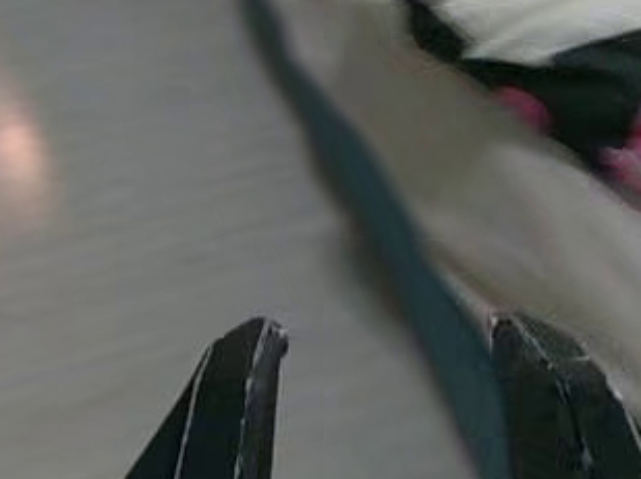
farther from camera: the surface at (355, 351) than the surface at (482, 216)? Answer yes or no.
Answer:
Yes
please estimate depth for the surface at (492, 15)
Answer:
50.7 cm
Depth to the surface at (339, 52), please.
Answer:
77.8 cm
